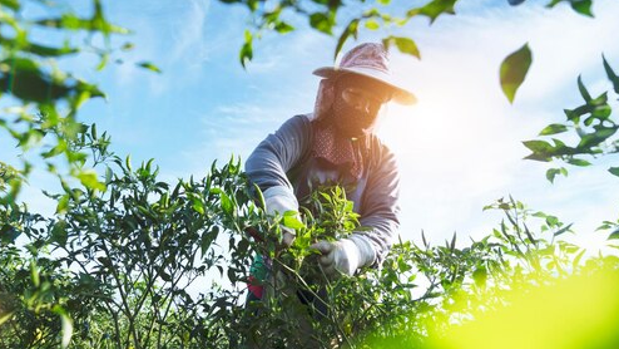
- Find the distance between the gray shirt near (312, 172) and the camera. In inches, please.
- 75.5 in
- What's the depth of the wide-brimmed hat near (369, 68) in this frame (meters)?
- 1.908 m
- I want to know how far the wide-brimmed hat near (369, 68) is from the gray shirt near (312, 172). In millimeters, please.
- 412 mm
